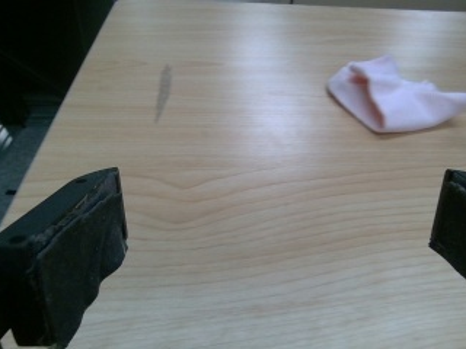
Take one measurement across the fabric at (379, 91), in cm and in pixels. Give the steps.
Real size ≈ 9.2 cm
Endpoints: (337, 72), (441, 121)
Size in the image = √((441 - 337)² + (121 - 72)²) = 115 px
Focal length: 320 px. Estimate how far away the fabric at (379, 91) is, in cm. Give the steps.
Distance = focal length × real size / size in the image = 320 × 9.2 / 115 = 25.6 cm
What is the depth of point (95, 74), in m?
0.27
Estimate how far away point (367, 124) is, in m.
0.24
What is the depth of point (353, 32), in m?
0.39
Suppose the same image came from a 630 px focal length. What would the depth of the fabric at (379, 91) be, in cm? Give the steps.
Distance = focal length × real size / size in the image = 630 × 9.2 / 115 = 50.4 cm
